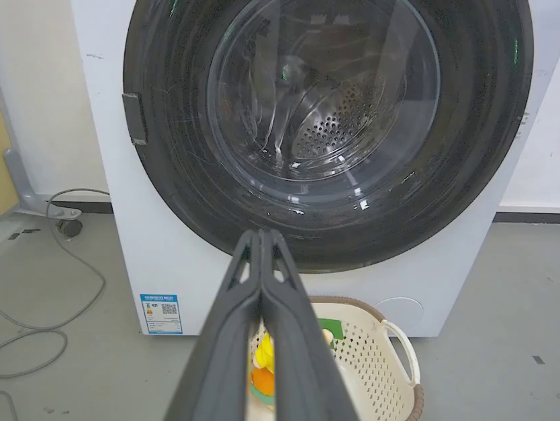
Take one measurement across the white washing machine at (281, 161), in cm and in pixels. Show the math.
Physical size ≈ 60.7 cm
Edges: (104, 161), (516, 161)
Apparent size = 516 − 104 = 412 px
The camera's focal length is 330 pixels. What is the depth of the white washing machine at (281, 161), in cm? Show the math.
Distance = focal length × physical size / apparent size = 330 × 60.7 / 412 = 48.6 cm
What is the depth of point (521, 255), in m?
0.987
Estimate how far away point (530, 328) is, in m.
0.745
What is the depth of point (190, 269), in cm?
57.9
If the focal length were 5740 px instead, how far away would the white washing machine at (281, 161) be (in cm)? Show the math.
Distance = focal length × physical size / apparent size = 5740 × 60.7 / 412 = 845.7 cm
